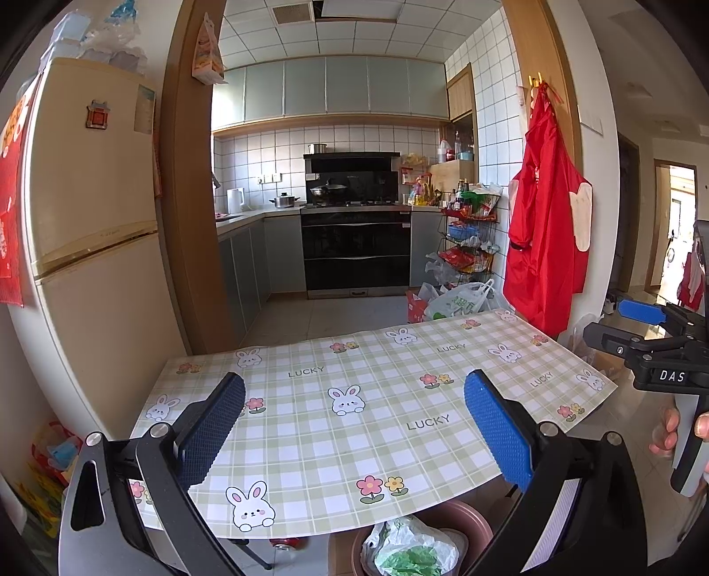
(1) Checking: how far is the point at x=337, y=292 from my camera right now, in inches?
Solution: approximately 96.6 inches
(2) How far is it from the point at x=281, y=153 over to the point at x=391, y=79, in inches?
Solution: approximately 53.0 inches
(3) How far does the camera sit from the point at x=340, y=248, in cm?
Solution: approximately 231.0 centimeters
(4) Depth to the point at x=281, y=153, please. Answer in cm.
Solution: approximately 247.4 centimeters
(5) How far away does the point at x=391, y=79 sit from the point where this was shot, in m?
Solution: approximately 1.942 meters
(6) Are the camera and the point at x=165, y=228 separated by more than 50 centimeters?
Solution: yep
